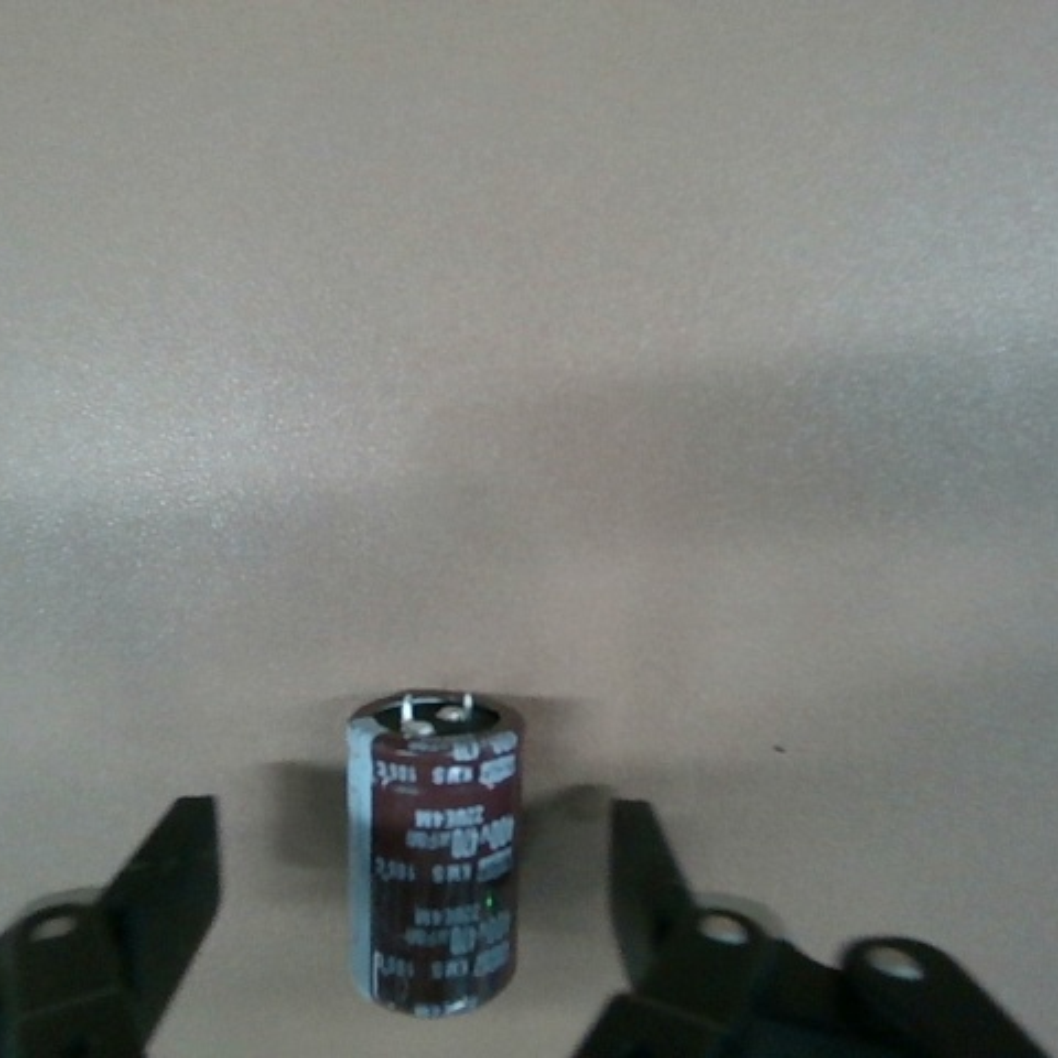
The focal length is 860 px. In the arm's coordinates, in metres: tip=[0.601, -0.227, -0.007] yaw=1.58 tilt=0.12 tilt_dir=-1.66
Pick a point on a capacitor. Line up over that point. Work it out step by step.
Capacitor: at (435, 858)
Where the gripper would land: (411, 861)
Error right in the image ~ 0.009 m
Error up in the image ~ 0.014 m
Image right, in the arm's axes = (cos(yaw), sin(yaw)) = (cos(1.58), sin(1.58)) = (-0.009, 1.000)
Image up, in the arm's axes = (-sin(yaw), cos(yaw)) = (-1.000, -0.009)
Move = error right * image right + error up * image up = 0.009 * (-0.009, 1.000) + 0.014 * (-1.000, -0.009) = (-0.014, 0.009) m
Target = tip + move = (0.601, -0.227) + (-0.014, 0.009) = (0.587, -0.218) m
Length of the move = sqrt((-0.014)**2 + 0.009**2) = 0.017 m
Lined up to begin with (within 0.02 m)? 0.017 < 0.02, so yes
